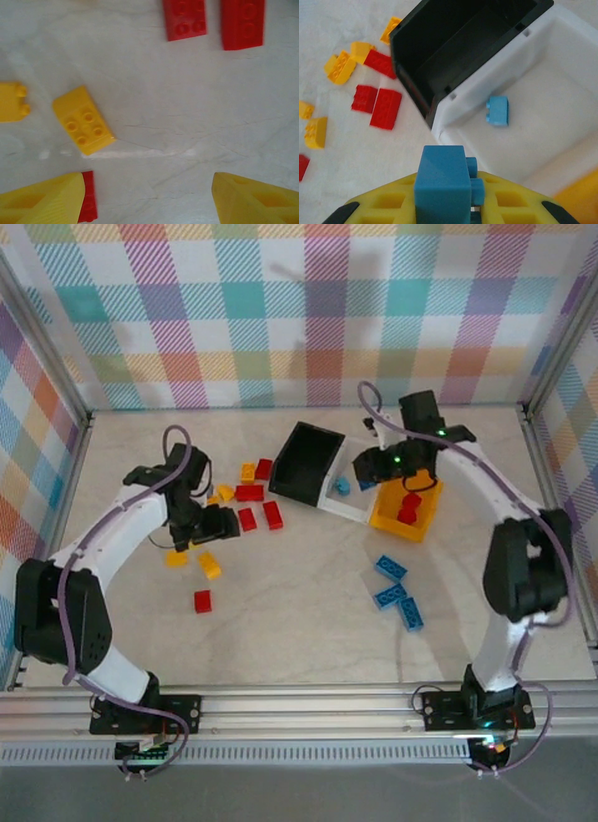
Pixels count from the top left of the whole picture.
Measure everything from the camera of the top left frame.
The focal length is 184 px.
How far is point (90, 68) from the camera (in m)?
0.165
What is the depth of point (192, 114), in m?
0.206
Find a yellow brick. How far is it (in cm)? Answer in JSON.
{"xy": [83, 120], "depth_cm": 15.7}
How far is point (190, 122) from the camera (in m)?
0.208
